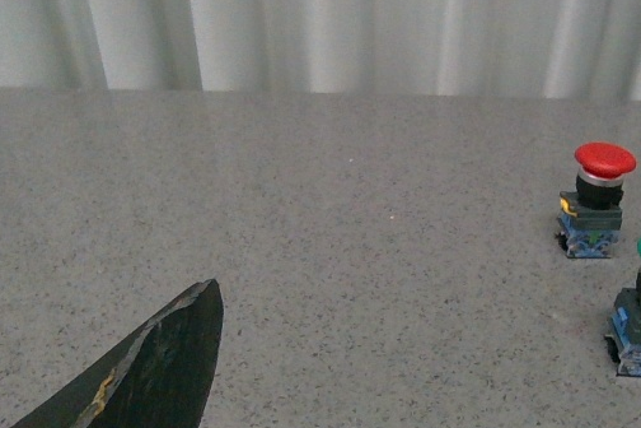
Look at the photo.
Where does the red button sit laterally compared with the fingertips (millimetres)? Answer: Centering the tool tip on the red button calls for a sideways translation of 140 mm right.
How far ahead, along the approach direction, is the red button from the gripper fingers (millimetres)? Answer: In the gripper's forward direction, the gap from the tips to the red button measures 212 mm.
